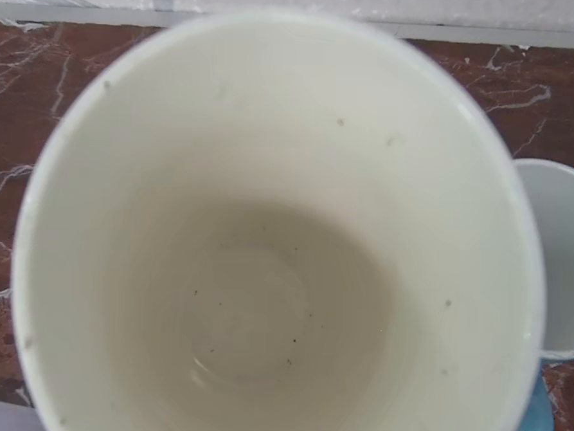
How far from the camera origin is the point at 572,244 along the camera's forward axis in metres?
0.200

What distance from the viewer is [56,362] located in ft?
0.200

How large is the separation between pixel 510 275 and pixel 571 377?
0.839ft

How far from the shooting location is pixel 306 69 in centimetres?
8.3

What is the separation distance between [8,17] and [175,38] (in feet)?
1.294

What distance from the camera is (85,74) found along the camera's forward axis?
35.0 centimetres

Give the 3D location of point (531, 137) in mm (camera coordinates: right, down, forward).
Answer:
(174, -50, 333)

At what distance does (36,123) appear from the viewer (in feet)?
1.091

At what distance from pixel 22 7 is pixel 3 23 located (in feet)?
0.084

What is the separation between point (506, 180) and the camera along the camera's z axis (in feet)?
0.233

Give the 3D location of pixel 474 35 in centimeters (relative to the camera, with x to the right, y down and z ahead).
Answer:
(14.6, -12.9, 37.0)

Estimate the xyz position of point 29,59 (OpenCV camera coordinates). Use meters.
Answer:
(-0.211, -0.117, 0.356)

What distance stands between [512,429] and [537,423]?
14.4 cm

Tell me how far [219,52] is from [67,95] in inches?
12.42

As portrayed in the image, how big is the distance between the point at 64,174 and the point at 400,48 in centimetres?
5.8

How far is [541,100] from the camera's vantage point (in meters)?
0.345

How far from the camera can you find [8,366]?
260mm

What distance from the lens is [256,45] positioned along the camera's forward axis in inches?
3.11
